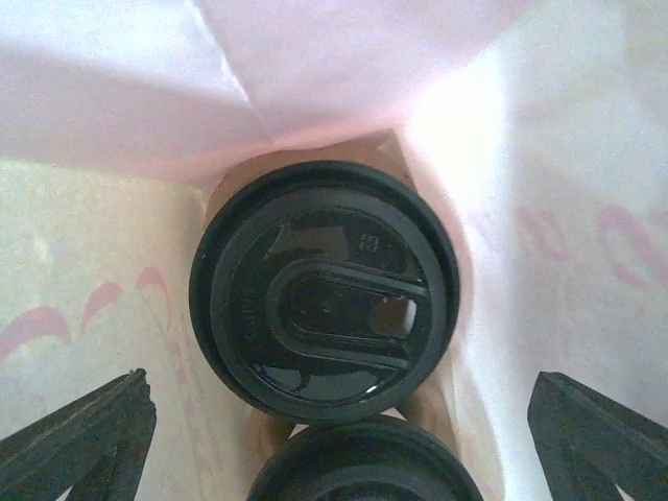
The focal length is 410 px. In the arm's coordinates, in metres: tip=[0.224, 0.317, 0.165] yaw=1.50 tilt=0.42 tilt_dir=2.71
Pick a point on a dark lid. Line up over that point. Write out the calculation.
Dark lid: at (326, 281)
Spot straight below the gripper: (323, 349)
Offset right in the image: about 0.001 m
Offset up in the image: about 0.021 m
Image right, in the arm's axes = (cos(yaw), sin(yaw)) = (cos(1.50), sin(1.50)) = (0.071, 0.997)
Image up, in the arm's axes = (-sin(yaw), cos(yaw)) = (-0.997, 0.071)
Move = offset right * image right + offset up * image up = 0.001 * (0.071, 0.997) + 0.021 * (-0.997, 0.071) = (-0.021, 0.002) m
Goal = tip + move = (0.224, 0.317) + (-0.021, 0.002) = (0.203, 0.319) m
Length of the move = sqrt((-0.021)^2 + 0.002^2) = 0.021 m
Lined up before the move (within 0.02 m)? 0.021 >= 0.02, so no
